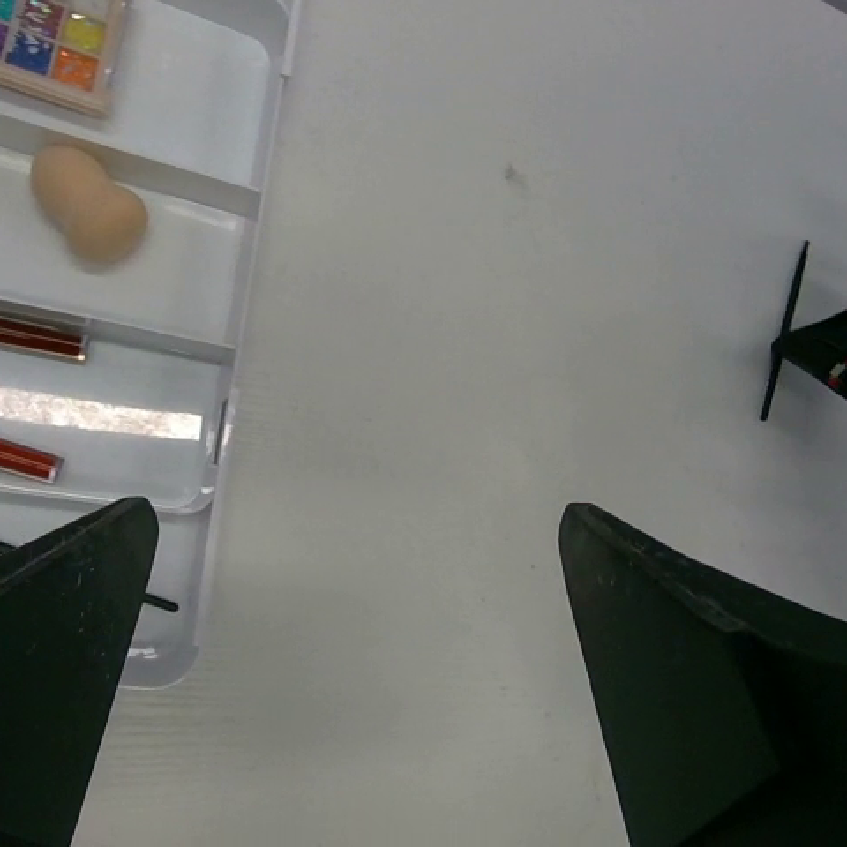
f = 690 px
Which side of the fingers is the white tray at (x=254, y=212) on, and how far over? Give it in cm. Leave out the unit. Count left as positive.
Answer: 6.2
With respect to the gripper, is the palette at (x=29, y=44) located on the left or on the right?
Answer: left
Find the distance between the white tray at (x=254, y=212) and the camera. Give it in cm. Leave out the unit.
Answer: 35.6
